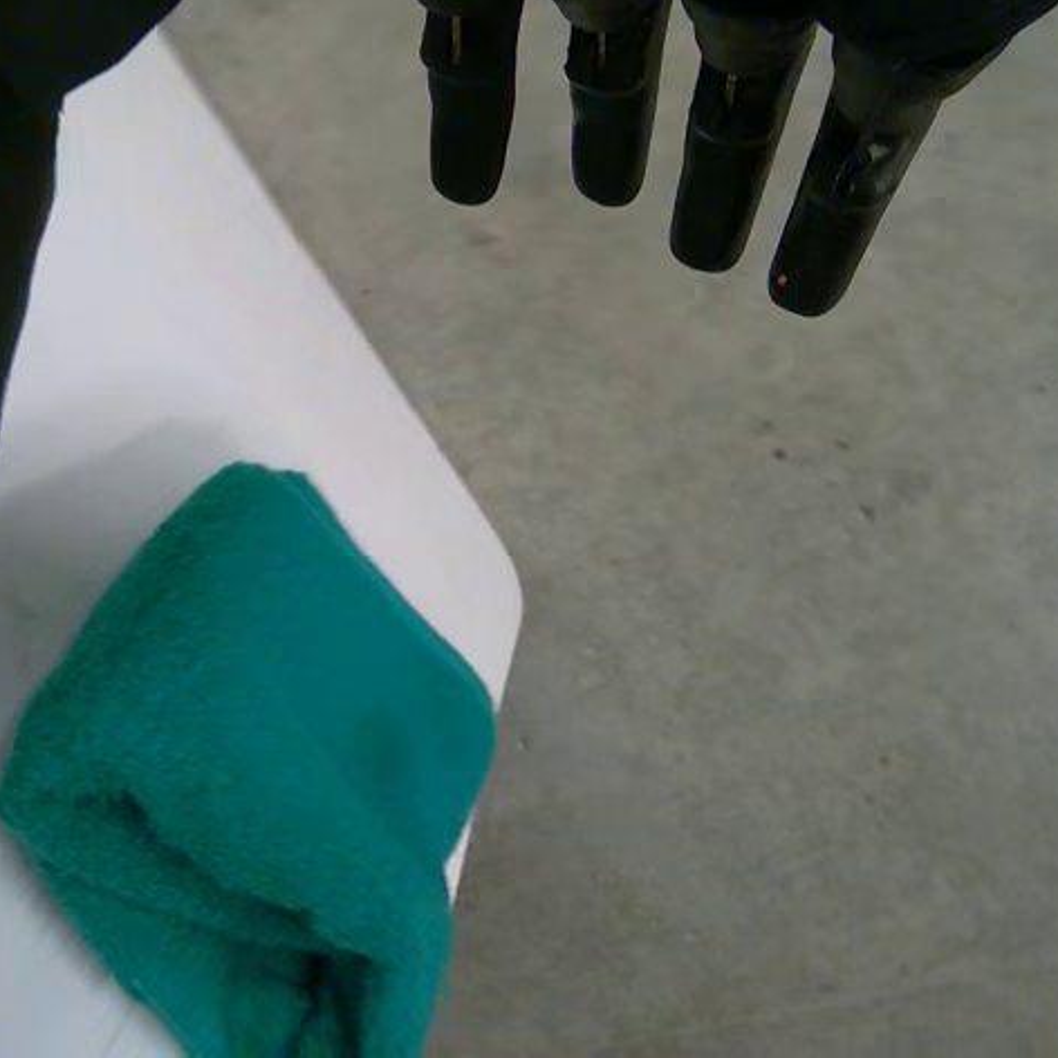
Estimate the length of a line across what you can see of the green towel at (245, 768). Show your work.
True span ≈ 16.0 cm
Edges: (101, 602), (438, 989)
Apparent span = √((438 − 101)² + (989 − 602)²) = 513 px
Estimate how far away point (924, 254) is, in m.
0.53
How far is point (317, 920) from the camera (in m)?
0.25
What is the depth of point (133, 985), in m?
0.25
